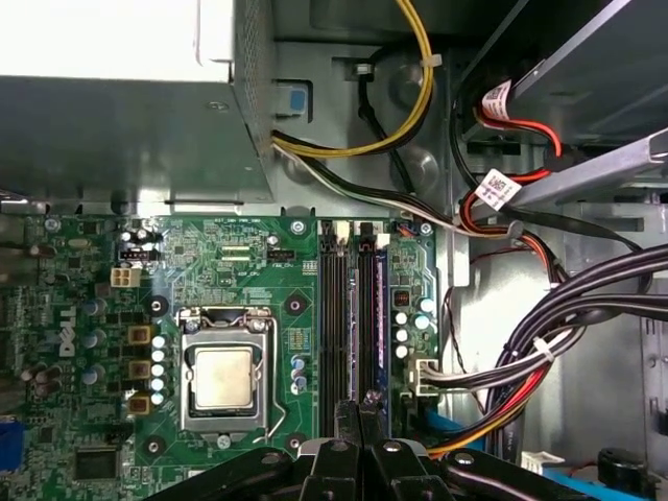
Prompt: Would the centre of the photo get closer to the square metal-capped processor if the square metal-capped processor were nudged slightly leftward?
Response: no

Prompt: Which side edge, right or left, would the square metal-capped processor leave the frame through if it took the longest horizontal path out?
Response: right

